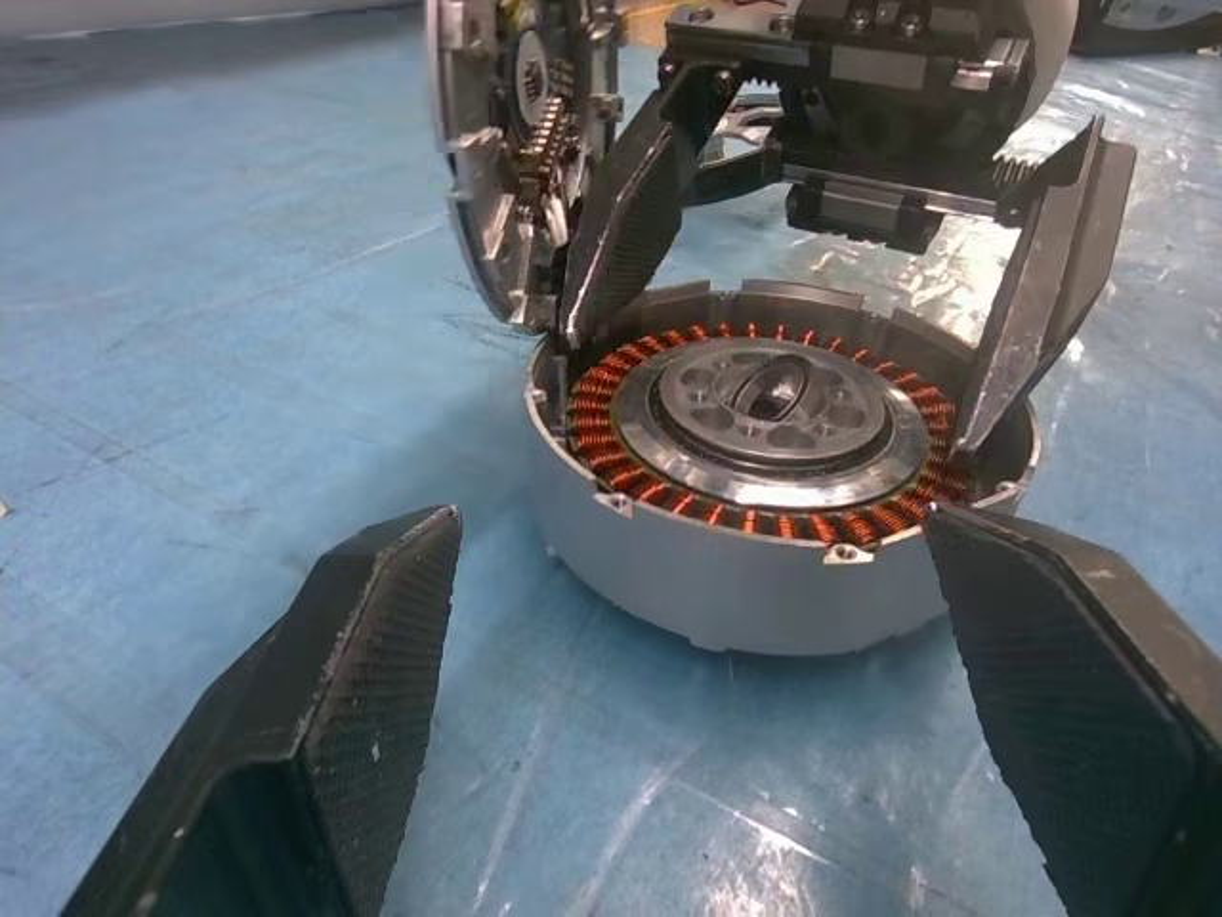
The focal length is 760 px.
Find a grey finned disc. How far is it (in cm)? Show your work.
Pixel: (783, 425)
Opposite edges: (612, 411), (926, 435)
Size in pixels = sqrt((926 - 612)^2 + (435 - 411)^2) = 315 px
True size: about 6.0 cm
Depth = focal length * true size / size in pixels = 760 * 6.0 / 315 = 14.5 cm
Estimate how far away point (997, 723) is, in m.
0.084
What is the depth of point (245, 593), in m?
0.138
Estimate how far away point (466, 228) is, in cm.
12.1
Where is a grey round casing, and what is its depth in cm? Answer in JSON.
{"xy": [722, 587], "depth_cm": 11.6}
